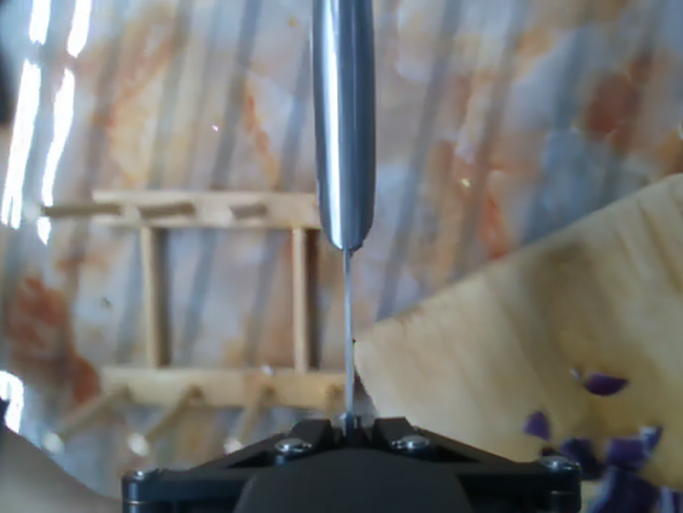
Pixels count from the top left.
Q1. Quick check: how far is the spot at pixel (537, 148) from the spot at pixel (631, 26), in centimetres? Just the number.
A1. 9.1

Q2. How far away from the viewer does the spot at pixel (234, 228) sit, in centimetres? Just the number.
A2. 41.1

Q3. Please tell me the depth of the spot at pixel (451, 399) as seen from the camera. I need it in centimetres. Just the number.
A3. 39.6

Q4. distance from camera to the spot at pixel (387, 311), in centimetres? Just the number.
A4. 41.2

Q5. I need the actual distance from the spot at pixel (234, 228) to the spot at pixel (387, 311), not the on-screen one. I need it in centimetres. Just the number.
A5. 11.1

